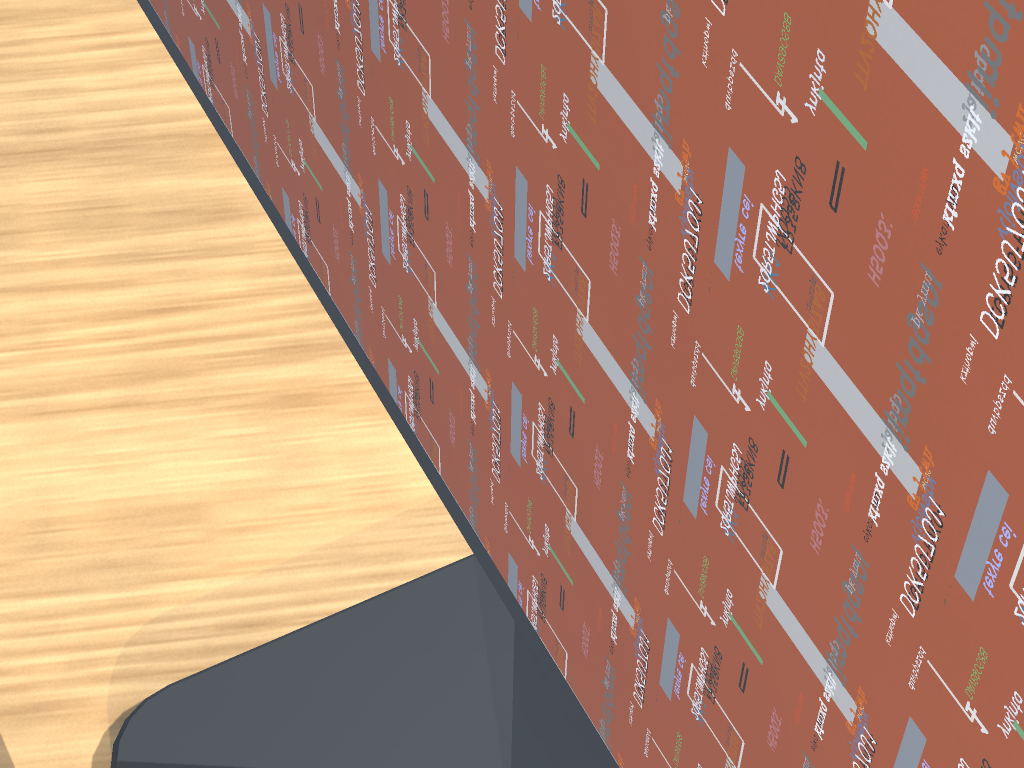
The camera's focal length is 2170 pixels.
Operator: Quick one: depth of the point at 425,738?
Robot: Close to 0.597 metres.
Operator: Distance of the point at 342,731 relative to the point at 975,561?
Robot: 0.362 metres
Operator: Depth estimate for the point at 722,97, please.
Robot: Around 0.275 metres.
